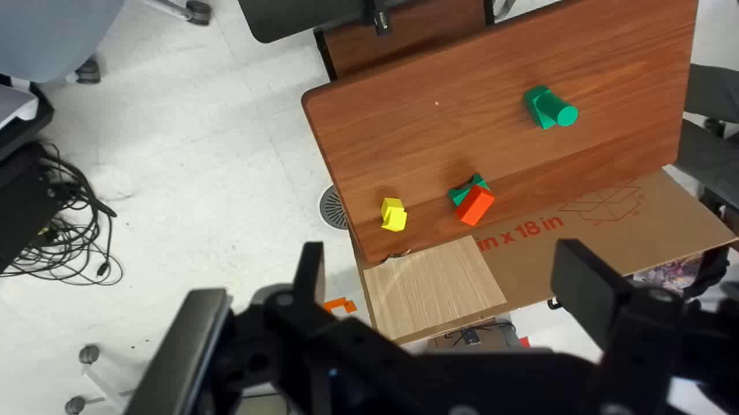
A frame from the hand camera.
In camera coordinates, point [172, 113] has a depth of 1.33m.
From point [172, 113] to point [585, 290] it is 1.42m.
The 3D distance between point [580, 109] and point [122, 35] comes to 1.20m.
In camera coordinates, point [134, 330] has a depth of 1.80m.
Depth comparison of point [32, 261] and point [580, 109]: the farther is point [32, 261].
The estimated depth of point [108, 63] from the camera is 1.22m.
